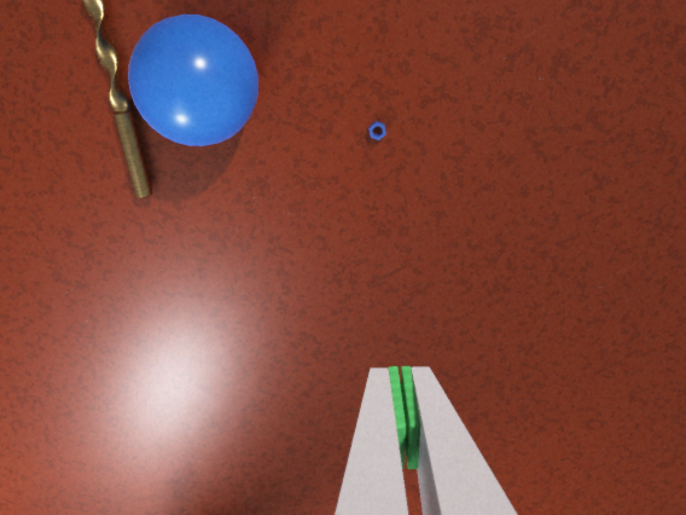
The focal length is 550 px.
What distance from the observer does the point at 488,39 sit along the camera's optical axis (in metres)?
0.31

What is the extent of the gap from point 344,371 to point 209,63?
0.818 feet

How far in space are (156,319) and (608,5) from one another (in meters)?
0.35

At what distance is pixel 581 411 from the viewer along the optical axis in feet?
1.44

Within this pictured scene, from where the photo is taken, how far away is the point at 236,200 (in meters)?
0.36

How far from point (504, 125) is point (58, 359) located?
36.4 cm

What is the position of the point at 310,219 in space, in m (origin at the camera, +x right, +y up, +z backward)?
(-0.021, 0.025, -0.365)

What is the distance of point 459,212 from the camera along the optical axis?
0.36m

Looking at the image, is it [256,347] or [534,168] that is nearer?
[534,168]

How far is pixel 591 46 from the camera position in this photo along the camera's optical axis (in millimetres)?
314

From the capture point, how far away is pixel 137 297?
0.40 meters

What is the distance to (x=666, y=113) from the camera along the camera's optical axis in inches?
13.00

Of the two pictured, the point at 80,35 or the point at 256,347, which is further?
the point at 256,347

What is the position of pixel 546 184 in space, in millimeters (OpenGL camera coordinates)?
(131, 47, -352)

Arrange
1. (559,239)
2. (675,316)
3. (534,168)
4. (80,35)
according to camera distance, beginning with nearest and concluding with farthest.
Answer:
(80,35)
(534,168)
(559,239)
(675,316)

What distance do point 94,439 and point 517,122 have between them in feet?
1.34

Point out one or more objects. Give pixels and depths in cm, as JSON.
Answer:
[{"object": "nut", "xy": [377, 125], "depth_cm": 33.1}, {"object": "ball", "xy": [193, 80], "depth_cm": 26.3}]

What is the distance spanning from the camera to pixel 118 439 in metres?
0.46
